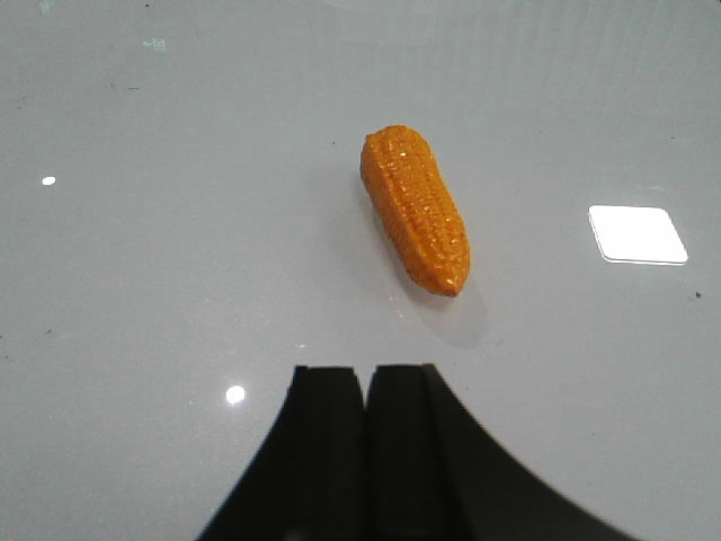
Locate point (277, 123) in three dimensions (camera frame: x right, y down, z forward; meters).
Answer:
(-0.063, -0.107, 0.442)

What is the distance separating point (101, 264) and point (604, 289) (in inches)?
11.25

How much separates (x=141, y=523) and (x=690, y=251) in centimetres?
32.3

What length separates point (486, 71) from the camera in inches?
20.20

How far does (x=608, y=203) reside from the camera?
0.37 m

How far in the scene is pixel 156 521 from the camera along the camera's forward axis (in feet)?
0.72

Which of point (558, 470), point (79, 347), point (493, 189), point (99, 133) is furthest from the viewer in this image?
point (99, 133)

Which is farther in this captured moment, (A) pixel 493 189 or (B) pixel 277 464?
(A) pixel 493 189

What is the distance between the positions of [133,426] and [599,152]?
0.36 metres

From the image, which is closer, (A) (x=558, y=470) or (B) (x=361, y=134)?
(A) (x=558, y=470)

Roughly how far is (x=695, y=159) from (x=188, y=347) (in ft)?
1.22

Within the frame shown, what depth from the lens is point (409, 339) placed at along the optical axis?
285 mm

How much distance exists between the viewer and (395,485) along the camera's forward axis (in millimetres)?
83

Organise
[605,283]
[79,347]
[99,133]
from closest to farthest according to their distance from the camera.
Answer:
[79,347] < [605,283] < [99,133]

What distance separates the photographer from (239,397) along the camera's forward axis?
26.0cm

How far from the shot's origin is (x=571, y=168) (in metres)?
0.40

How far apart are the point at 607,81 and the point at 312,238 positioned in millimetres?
330

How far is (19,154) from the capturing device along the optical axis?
1.325ft

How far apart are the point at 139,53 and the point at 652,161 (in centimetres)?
46.1

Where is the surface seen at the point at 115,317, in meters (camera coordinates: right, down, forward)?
(-0.127, 0.031, 0.294)

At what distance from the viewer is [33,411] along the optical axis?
25.4cm

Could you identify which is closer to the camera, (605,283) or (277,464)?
(277,464)

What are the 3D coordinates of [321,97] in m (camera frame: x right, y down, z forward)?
(-0.030, -0.137, 0.476)
